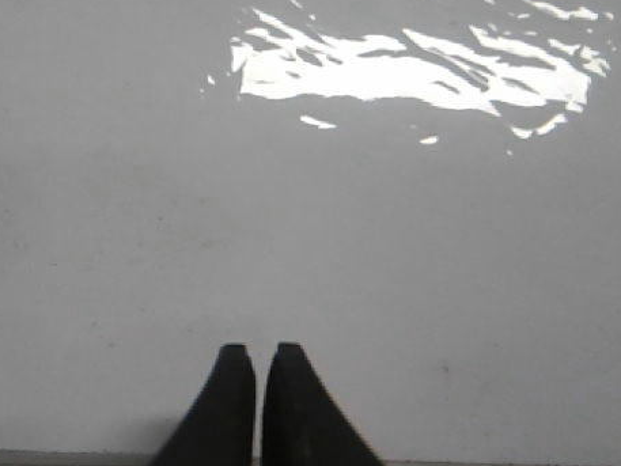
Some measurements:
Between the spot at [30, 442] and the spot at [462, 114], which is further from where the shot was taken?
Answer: The spot at [462, 114]
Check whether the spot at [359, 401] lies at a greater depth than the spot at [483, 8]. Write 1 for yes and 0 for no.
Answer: 0
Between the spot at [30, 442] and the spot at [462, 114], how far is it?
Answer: Approximately 13.2 centimeters
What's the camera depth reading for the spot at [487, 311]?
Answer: Approximately 17.3 centimeters
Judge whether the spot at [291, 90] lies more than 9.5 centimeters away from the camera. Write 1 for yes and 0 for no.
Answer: 1
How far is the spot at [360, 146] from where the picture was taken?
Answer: Approximately 17.5 centimeters
